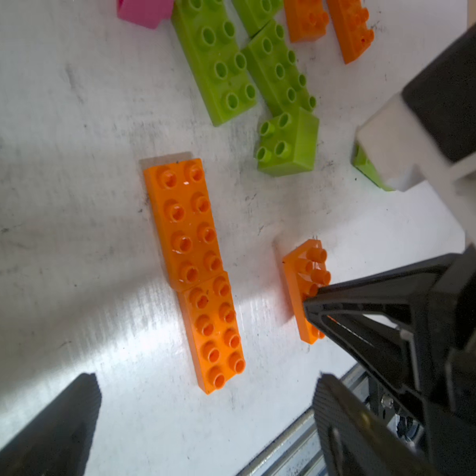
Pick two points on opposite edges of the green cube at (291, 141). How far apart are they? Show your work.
Real size ≈ 3.5 cm
Opposite edges: (261, 139), (316, 144)
Apparent size = √((316 - 261)² + (144 - 139)²) = 55 px
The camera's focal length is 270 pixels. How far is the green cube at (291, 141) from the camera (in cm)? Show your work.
Depth = focal length · real size / apparent size = 270 · 3.5 / 55 = 17.2 cm
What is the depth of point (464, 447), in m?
0.094
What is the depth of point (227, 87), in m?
0.152
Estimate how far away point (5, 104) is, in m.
0.105
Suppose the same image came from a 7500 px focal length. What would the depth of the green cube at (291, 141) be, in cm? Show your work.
Depth = focal length · real size / apparent size = 7500 · 3.5 / 55 = 477.3 cm
